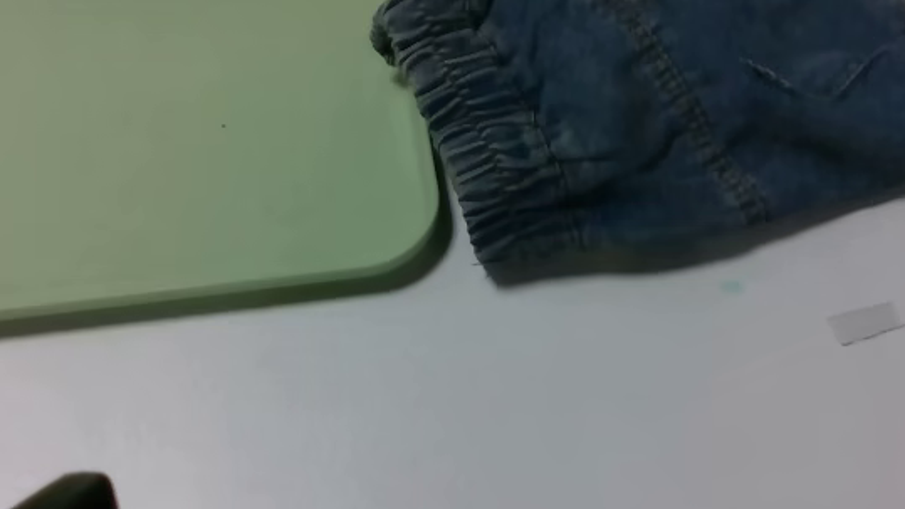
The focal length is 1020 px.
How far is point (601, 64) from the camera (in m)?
0.42
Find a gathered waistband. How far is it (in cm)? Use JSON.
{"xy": [497, 162], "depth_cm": 39.6}
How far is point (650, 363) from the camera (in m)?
0.39
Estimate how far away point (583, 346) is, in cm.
39.4
